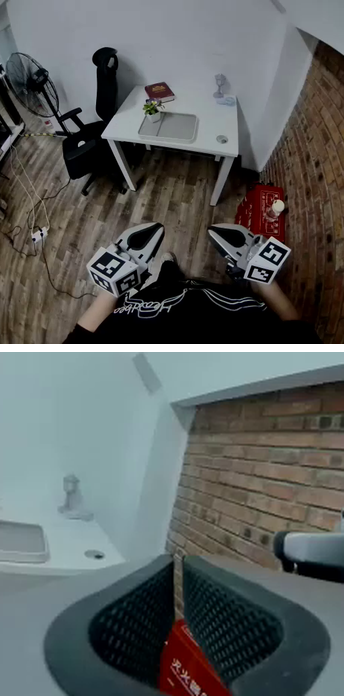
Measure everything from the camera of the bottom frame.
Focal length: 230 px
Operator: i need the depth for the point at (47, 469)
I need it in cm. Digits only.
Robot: 98.1
